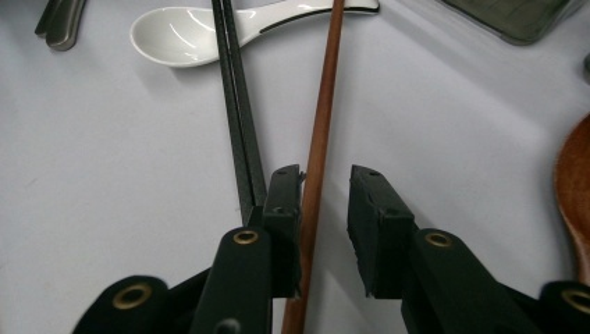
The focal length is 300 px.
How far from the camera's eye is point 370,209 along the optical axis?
0.246 ft

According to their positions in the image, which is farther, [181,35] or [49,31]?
[49,31]

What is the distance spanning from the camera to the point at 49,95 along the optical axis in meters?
0.18

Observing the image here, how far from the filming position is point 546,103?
0.431ft

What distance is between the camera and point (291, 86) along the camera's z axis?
0.16 m

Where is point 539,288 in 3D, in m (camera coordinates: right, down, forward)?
(0.084, 0.042, 0.103)

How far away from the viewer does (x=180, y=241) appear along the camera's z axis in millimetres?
130

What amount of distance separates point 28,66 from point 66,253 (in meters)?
0.14

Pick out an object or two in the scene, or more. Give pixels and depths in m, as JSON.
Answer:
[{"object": "brown chopstick", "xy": [323, 110], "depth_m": 0.145}]

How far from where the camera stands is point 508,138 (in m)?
0.13

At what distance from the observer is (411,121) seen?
0.14 meters

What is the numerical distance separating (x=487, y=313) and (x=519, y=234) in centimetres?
8.3

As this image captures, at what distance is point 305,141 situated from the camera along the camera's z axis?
14.2 cm

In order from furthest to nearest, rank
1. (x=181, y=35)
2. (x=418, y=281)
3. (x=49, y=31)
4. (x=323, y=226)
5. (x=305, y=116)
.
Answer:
(x=49, y=31)
(x=181, y=35)
(x=305, y=116)
(x=323, y=226)
(x=418, y=281)

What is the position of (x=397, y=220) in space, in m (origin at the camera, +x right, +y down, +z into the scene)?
(0.023, 0.012, 0.068)

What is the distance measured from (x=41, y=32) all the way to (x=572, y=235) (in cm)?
30.6

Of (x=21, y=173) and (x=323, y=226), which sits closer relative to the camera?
(x=323, y=226)

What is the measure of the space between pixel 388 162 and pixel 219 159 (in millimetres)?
78
